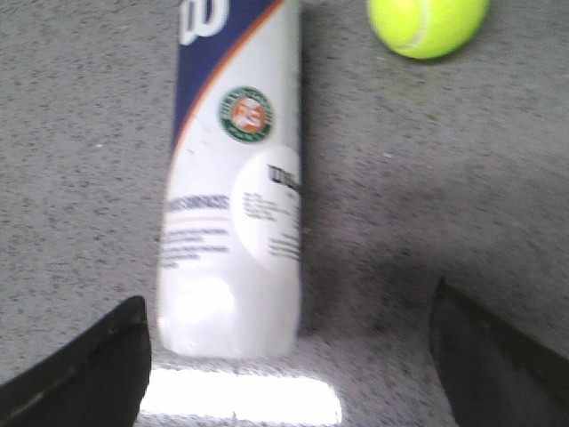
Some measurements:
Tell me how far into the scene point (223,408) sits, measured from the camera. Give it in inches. Approx. 10.1 inches.
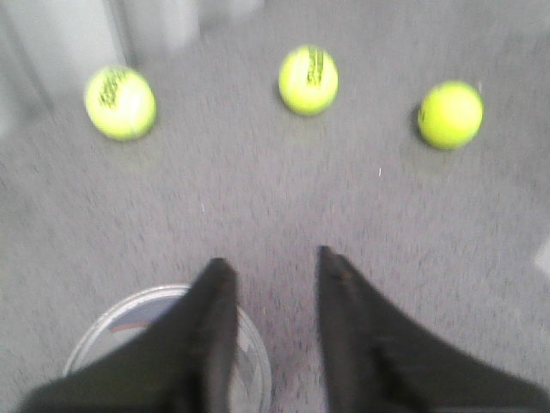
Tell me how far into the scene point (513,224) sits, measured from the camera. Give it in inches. Approx. 17.6 inches.
